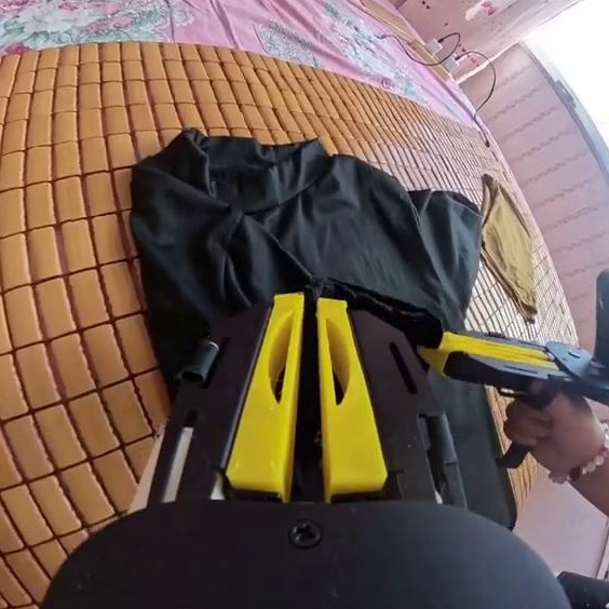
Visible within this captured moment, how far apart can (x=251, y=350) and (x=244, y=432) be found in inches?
1.11

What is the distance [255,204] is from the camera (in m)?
0.247

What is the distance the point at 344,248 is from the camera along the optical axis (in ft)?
0.967

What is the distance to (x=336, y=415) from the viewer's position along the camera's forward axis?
0.075 metres

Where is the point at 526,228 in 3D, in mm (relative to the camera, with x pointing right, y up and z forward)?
(566, 192, 636)

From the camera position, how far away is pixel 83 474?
134 mm

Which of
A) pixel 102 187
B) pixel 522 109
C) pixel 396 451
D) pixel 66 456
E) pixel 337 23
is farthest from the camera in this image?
pixel 522 109

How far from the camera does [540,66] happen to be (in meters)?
0.880

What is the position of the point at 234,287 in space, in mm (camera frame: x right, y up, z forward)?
(-49, 12, 210)

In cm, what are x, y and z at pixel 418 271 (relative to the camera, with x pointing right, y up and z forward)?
(13.5, 3.9, 34.4)

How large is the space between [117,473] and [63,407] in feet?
0.163

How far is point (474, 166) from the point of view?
2.035 feet

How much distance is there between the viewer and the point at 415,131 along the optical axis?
1.603 ft

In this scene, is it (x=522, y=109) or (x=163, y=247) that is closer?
(x=163, y=247)

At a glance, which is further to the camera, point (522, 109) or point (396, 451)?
point (522, 109)

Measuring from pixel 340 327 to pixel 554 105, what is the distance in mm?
1681

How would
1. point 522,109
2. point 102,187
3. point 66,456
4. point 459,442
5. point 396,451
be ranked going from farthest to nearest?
point 522,109, point 459,442, point 102,187, point 66,456, point 396,451

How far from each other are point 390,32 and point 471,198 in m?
0.631

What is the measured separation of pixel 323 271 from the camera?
0.893 ft

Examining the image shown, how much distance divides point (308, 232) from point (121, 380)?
0.195 m

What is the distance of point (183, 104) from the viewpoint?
241 mm

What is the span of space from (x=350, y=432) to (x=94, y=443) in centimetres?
16.1
